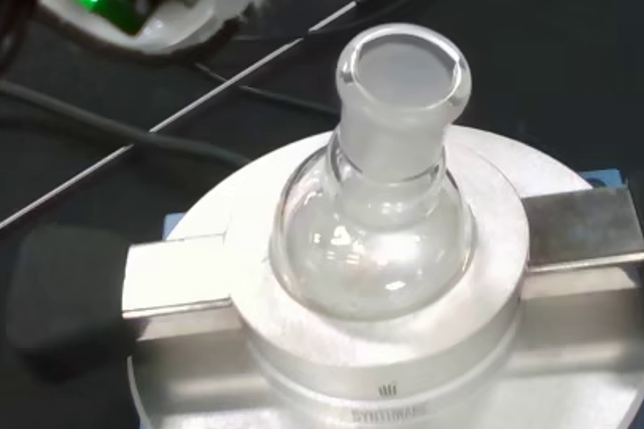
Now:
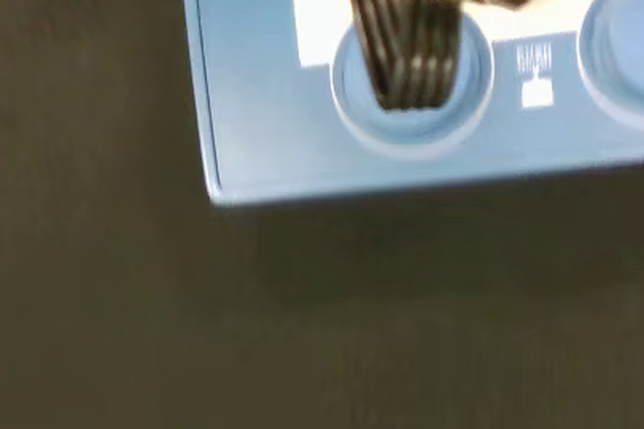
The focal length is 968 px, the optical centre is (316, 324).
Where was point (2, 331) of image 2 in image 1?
out of view
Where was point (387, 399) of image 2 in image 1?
out of view
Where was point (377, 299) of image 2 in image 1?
out of view
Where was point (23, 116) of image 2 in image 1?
out of view
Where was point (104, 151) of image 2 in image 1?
out of view
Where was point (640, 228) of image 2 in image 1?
out of view
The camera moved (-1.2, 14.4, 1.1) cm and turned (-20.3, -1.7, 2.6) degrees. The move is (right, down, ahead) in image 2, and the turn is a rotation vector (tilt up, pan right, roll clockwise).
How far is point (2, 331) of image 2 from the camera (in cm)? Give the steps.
In image 1: out of view, so can't triangulate
Estimated depth ≈ 29.6 cm
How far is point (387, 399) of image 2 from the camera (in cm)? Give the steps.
In image 1: out of view, so can't triangulate
Estimated depth ≈ 27.3 cm
